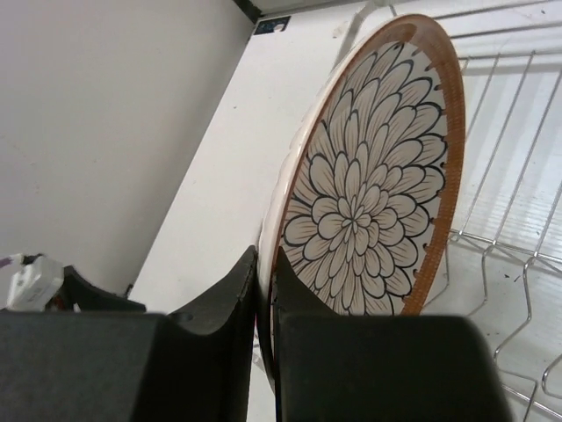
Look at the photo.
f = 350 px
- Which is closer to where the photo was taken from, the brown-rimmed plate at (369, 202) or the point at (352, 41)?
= brown-rimmed plate at (369, 202)
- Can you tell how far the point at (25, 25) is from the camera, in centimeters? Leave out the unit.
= 57.3
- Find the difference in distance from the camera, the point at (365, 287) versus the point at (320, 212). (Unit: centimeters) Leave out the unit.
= 4.6
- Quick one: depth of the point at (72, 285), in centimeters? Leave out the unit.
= 42.6
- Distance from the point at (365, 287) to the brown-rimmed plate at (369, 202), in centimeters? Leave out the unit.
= 5.8
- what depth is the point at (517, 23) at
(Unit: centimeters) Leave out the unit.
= 37.7
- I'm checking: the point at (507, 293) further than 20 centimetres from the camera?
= Yes
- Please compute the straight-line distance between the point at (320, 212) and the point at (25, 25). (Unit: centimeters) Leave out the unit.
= 67.5
